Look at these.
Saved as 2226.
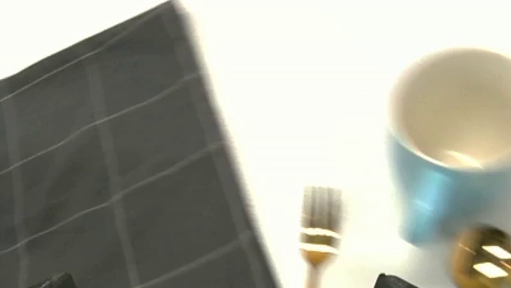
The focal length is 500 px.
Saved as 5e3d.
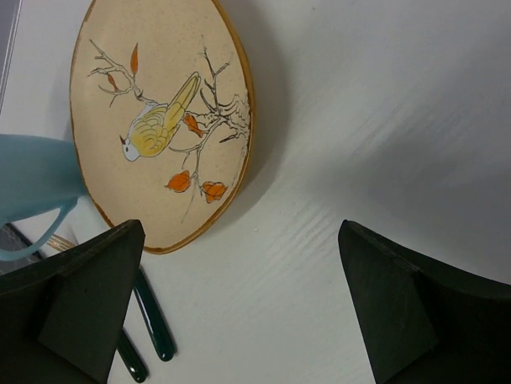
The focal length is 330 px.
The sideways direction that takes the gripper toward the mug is left.
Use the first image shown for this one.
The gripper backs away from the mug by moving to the left.
